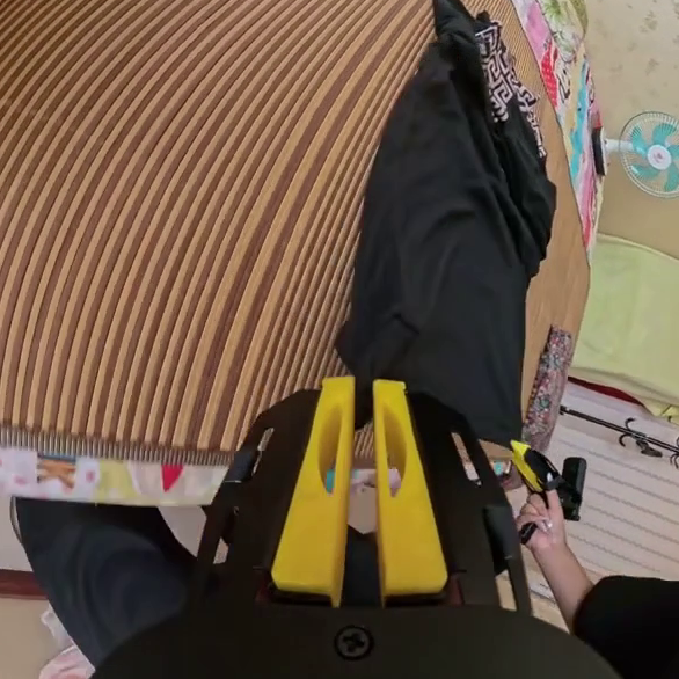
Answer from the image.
Along the camera's viewing axis, the point at x=352, y=174 is 0.24 m out.
The estimated depth of the point at x=570, y=437 from the camera is 2.00 m.
Comparing the point at x=188, y=159 and the point at x=628, y=360, the more distant object is the point at x=628, y=360.
In this image, the depth of the point at x=613, y=409 is roughly 1.80 m.
From the look of it, the point at x=158, y=172 is 0.15 m from the camera.
